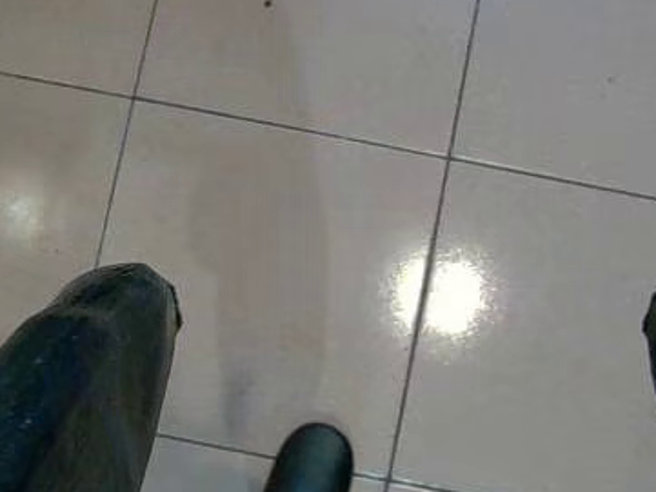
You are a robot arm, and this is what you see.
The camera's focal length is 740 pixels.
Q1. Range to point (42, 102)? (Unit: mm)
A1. 685 millimetres

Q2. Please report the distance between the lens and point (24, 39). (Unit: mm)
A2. 690 millimetres

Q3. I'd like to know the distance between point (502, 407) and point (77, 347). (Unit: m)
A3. 0.628 metres

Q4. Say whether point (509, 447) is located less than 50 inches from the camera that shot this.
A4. Yes

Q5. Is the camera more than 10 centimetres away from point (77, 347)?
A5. No

